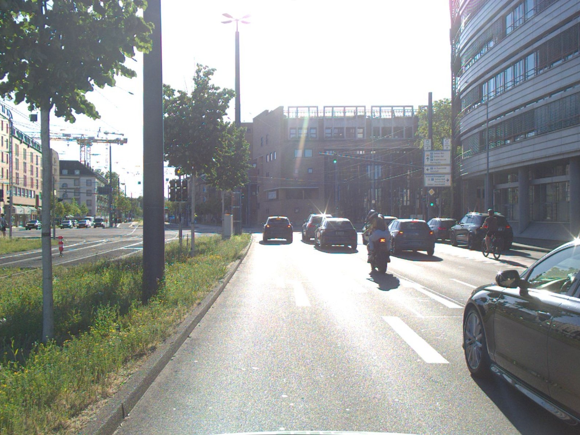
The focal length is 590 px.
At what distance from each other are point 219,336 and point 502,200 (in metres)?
37.3

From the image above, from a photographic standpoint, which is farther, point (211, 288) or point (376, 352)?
point (211, 288)

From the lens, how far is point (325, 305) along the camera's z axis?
10138mm

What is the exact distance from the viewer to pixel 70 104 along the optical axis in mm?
6331

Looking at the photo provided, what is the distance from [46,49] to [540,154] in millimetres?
31470

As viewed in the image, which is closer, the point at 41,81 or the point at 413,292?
the point at 41,81

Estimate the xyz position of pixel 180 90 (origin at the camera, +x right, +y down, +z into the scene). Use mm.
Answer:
(-3267, -3605, 17401)

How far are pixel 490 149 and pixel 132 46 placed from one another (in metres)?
37.4

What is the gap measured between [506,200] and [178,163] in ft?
103

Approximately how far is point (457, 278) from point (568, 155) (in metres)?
18.7

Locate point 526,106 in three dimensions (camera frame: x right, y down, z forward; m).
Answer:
(14.10, -6.35, 34.90)

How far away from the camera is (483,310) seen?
5.95m

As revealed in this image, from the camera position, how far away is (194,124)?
16.8 meters

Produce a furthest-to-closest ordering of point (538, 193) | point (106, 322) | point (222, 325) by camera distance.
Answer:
point (538, 193) > point (222, 325) > point (106, 322)

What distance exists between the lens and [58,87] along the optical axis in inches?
241

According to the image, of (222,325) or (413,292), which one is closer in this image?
(222,325)

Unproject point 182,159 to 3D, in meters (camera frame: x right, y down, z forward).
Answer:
(-3.11, -1.61, 16.96)

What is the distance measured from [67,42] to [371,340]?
4833 mm

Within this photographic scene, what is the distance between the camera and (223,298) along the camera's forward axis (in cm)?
1075

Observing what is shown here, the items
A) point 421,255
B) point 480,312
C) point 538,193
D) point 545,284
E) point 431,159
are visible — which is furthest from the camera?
point 431,159

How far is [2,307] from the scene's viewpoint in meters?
9.88

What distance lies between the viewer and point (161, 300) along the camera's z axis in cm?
838

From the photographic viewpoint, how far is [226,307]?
9807 mm
